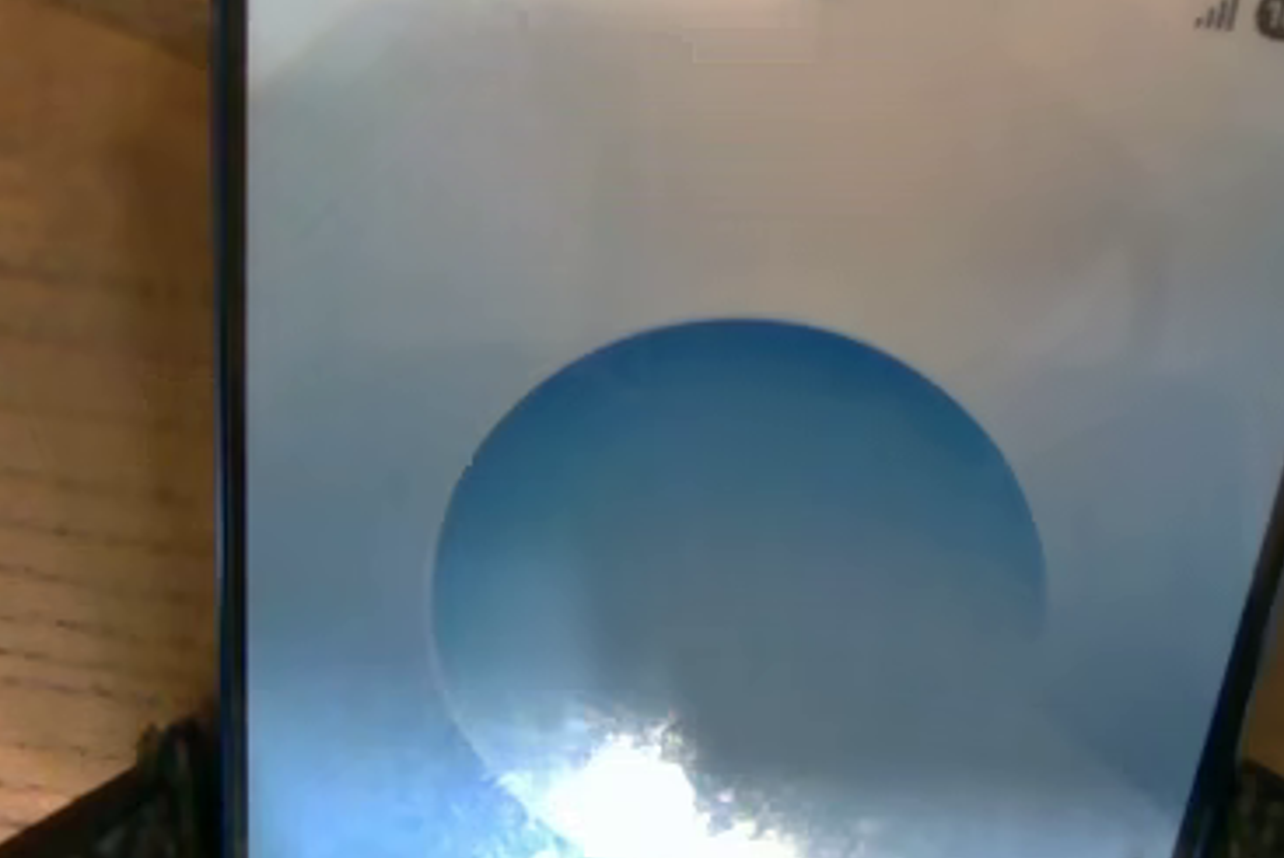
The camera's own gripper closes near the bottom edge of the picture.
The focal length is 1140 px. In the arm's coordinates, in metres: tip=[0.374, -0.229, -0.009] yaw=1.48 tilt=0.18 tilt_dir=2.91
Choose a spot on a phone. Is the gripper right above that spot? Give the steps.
Phone: pixel (809, 190)
Where the gripper would land: (693, 827)
Gap right in the image ≈ 0.007 m
Gap up in the image ≈ 0.053 m
Image right, in the arm's axes = (cos(yaw), sin(yaw)) = (cos(1.48), sin(1.48)) = (0.091, 0.996)
Image up, in the arm's axes = (-sin(yaw), cos(yaw)) = (-0.996, 0.091)
Move = gap right × image right + gap up × image up = 0.007 × (0.091, 0.996) + 0.053 × (-0.996, 0.091) = (-0.052, 0.012) m
Goal = tip + move = (0.374, -0.229) + (-0.052, 0.012) = (0.322, -0.217) m
Length of the move = √((-0.052)² + 0.012²) = 0.053 m
Lined up (within 0.02 m)? 0.053 ≥ 0.02, so no
